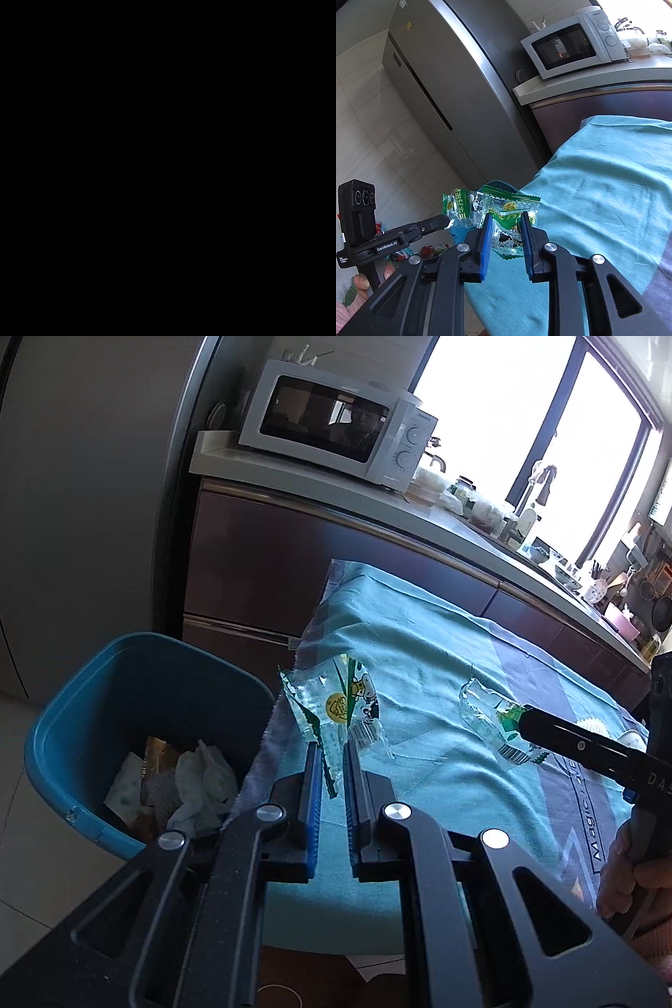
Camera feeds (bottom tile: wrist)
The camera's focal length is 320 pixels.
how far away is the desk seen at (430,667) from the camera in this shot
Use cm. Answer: 33.2 centimeters
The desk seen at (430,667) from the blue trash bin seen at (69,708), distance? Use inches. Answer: 14.3 inches
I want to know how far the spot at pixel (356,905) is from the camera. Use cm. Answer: 13.7 centimeters
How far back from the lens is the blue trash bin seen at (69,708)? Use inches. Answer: 8.2 inches
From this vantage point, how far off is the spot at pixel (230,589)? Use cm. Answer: 66.8 centimeters
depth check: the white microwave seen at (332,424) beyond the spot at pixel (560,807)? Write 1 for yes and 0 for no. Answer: 1
